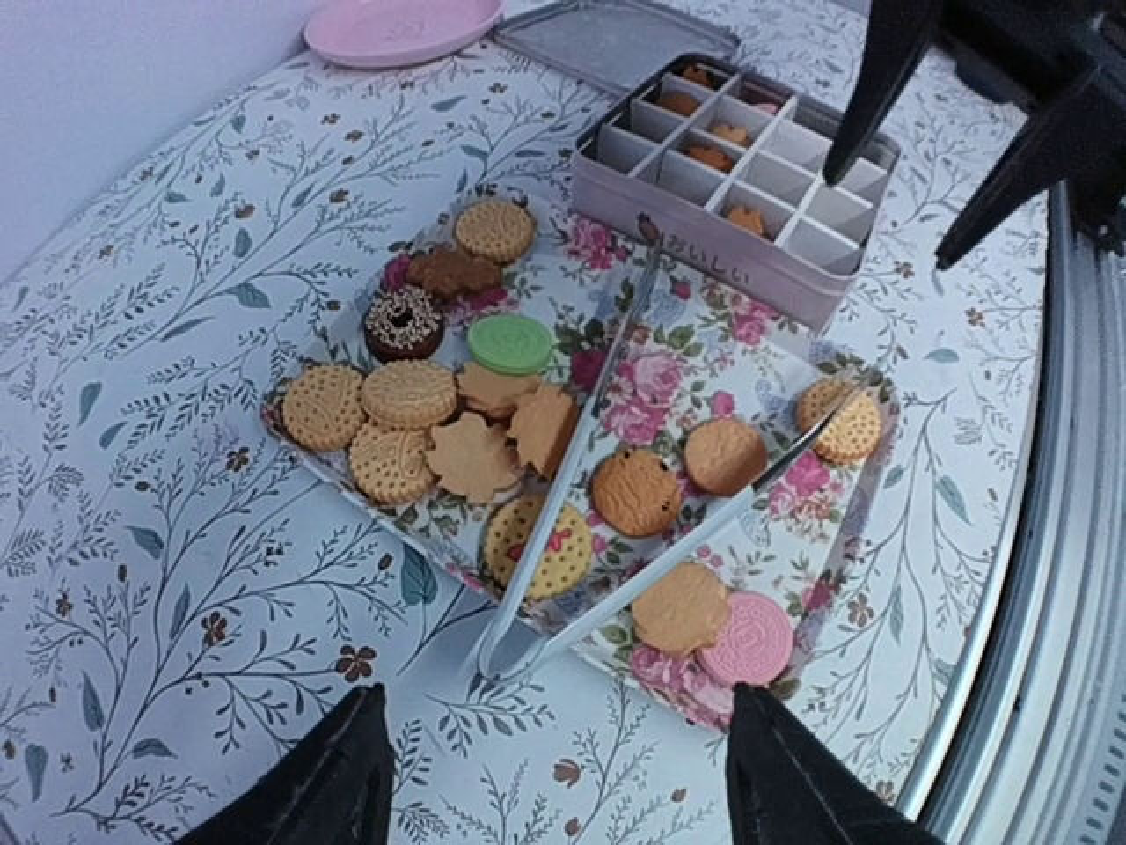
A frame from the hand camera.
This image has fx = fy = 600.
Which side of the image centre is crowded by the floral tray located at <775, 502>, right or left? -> right
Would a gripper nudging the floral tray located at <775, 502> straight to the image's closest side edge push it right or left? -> right
